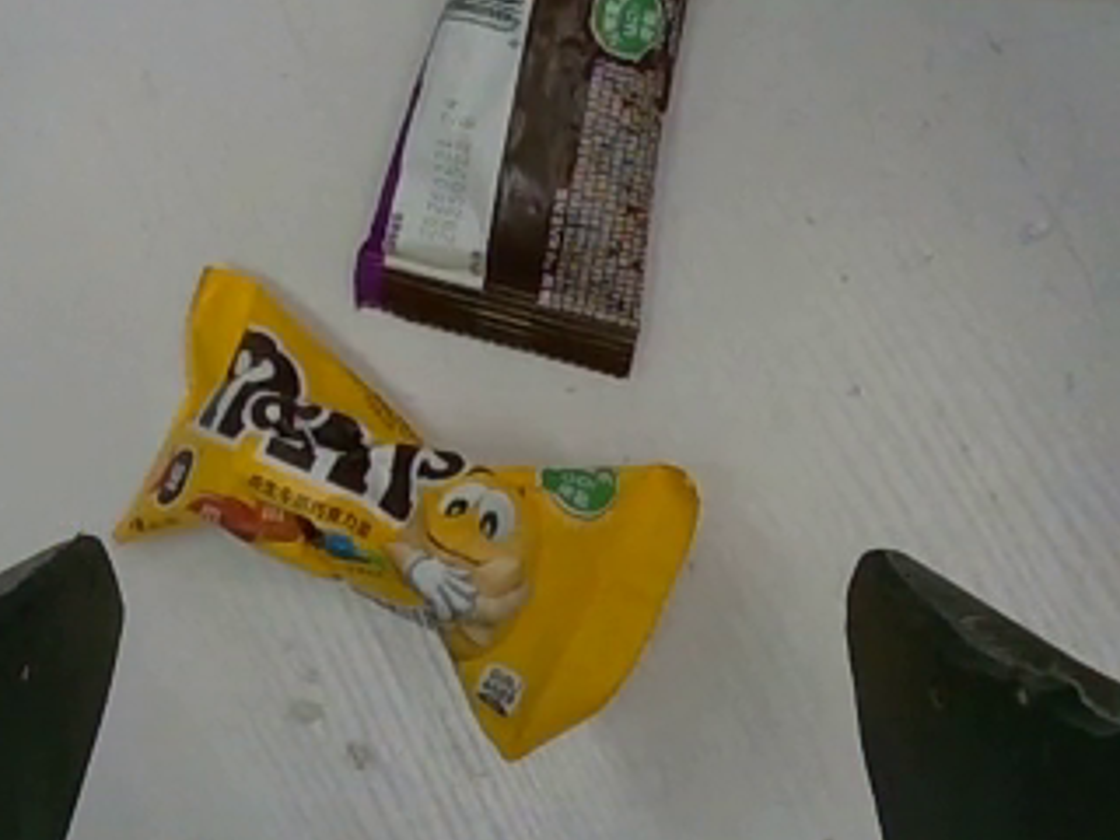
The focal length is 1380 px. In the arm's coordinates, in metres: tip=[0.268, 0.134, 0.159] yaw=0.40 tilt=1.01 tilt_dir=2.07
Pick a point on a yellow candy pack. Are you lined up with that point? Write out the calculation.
Yellow candy pack: pixel (540, 568)
Spot straight below the gripper: (591, 585)
Gap right in the picture: about -0.009 m
Gap up in the picture: about 0.003 m
Picture right, in the arm's axes = (cos(yaw), sin(yaw)) = (cos(0.40), sin(0.40)) = (0.921, 0.389)
Picture up, in the arm's axes = (-sin(yaw), cos(yaw)) = (-0.389, 0.921)
Move = gap right * picture right + gap up * picture up = -0.009 * (0.921, 0.389) + 0.003 * (-0.389, 0.921) = (-0.009, -0.001) m
Target = tip + move = (0.268, 0.134) + (-0.009, -0.001) = (0.259, 0.133) m
Length of the move = sqrt((-0.009)^2 + (-0.001)^2) = 0.009 m
Lined up (within 0.02 m)? 0.009 < 0.02, so yes
